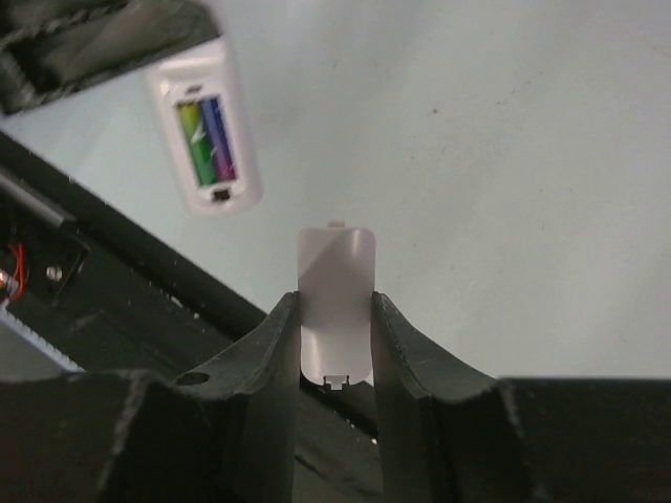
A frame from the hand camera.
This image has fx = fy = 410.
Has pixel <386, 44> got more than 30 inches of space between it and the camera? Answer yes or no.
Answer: no
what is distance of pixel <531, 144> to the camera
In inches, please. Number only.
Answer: 14.5
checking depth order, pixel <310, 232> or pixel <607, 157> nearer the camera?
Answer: pixel <310, 232>
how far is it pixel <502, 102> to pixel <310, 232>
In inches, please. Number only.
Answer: 12.0
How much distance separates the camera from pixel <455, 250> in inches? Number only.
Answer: 14.9
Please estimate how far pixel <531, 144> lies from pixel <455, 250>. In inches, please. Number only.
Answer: 4.6
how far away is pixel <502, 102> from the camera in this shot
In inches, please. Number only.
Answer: 14.6
